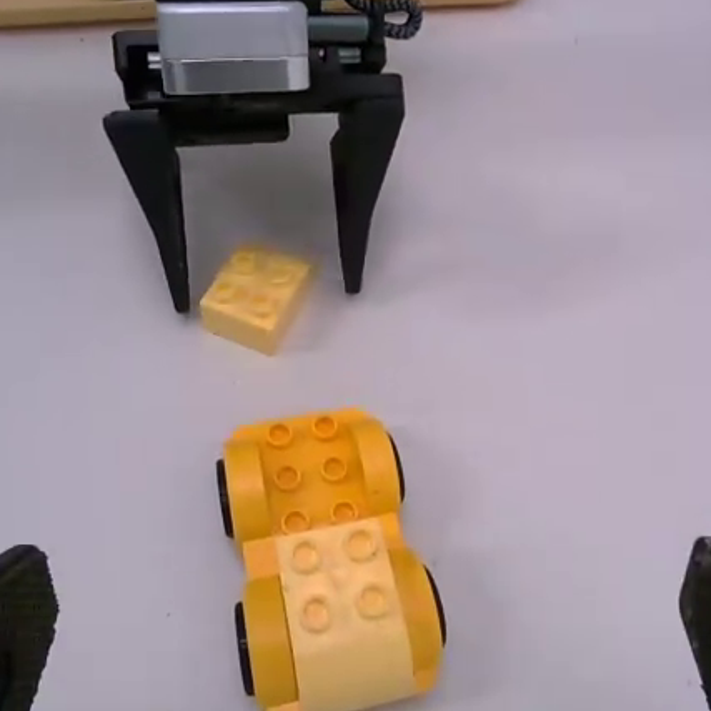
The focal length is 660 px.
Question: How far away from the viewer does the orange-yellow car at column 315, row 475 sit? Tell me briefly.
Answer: It's about 220 millimetres away.

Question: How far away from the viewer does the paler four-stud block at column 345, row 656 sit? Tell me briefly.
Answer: It's about 176 millimetres away.

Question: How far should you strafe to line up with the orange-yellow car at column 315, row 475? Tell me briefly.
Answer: 17 millimetres left or so.

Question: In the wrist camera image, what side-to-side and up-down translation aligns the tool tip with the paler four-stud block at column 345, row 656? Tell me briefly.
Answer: About 5 millimetres left and 81 millimetres down.

